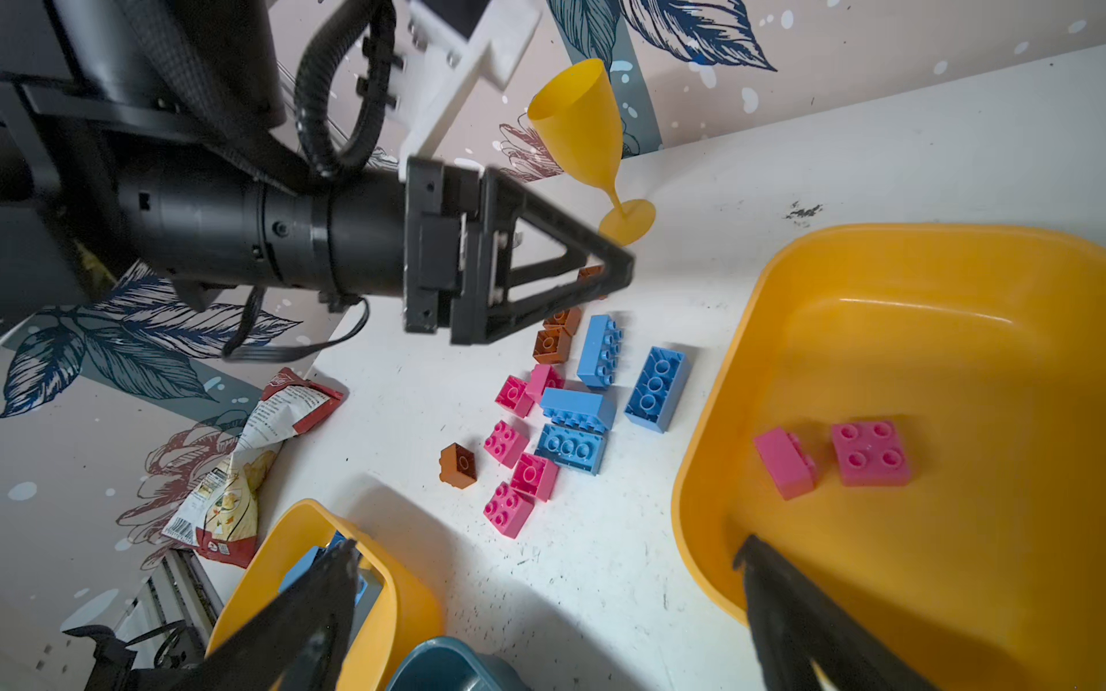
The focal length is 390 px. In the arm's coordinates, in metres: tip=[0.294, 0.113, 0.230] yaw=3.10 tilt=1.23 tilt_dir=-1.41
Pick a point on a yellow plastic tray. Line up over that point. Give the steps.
Yellow plastic tray: pixel (939, 329)
Going straight down, the gripper lands at: (720, 638)
Error right in the picture: about 0.185 m
Error up in the picture: about 0.148 m
Picture right, in the arm's axes = (cos(yaw), sin(yaw)) = (cos(3.10), sin(3.10)) = (-0.999, 0.042)
Picture up, in the arm's axes = (-sin(yaw), cos(yaw)) = (-0.042, -0.999)
Move = error right * picture right + error up * picture up = 0.185 * (-0.999, 0.042) + 0.148 * (-0.042, -0.999) = (-0.191, -0.140) m
Target = tip + move = (0.294, 0.113) + (-0.191, -0.140) = (0.103, -0.027) m
Distance to move = sqrt((-0.191)^2 + (-0.140)^2) = 0.237 m
Lined up before the move (within 0.02 m)? 0.237 >= 0.02, so no
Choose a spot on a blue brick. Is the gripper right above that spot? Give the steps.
Blue brick: pixel (654, 397)
Going straight down, the gripper lands at: (720, 638)
Error right in the picture: about -0.007 m
Error up in the picture: about 0.154 m
Picture right, in the arm's axes = (cos(yaw), sin(yaw)) = (cos(3.10), sin(3.10)) = (-0.999, 0.042)
Picture up, in the arm's axes = (-sin(yaw), cos(yaw)) = (-0.042, -0.999)
Move = error right * picture right + error up * picture up = -0.007 * (-0.999, 0.042) + 0.154 * (-0.042, -0.999) = (0.001, -0.154) m
Target = tip + move = (0.294, 0.113) + (0.001, -0.154) = (0.295, -0.041) m
Distance to move = sqrt(0.001^2 + (-0.154)^2) = 0.154 m
Lined up (within 0.02 m)? 0.154 >= 0.02, so no
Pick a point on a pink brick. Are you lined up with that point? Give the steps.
Pink brick: pixel (866, 442)
Going straight down, the gripper lands at: (720, 638)
Error right in the picture: about 0.113 m
Error up in the picture: about 0.083 m
Picture right, in the arm's axes = (cos(yaw), sin(yaw)) = (cos(3.10), sin(3.10)) = (-0.999, 0.042)
Picture up, in the arm's axes = (-sin(yaw), cos(yaw)) = (-0.042, -0.999)
Move = error right * picture right + error up * picture up = 0.113 * (-0.999, 0.042) + 0.083 * (-0.042, -0.999) = (-0.116, -0.078) m
Target = tip + move = (0.294, 0.113) + (-0.116, -0.078) = (0.178, 0.035) m
Distance to move = sqrt((-0.116)^2 + (-0.078)^2) = 0.140 m
Lined up (within 0.02 m)? 0.140 >= 0.02, so no
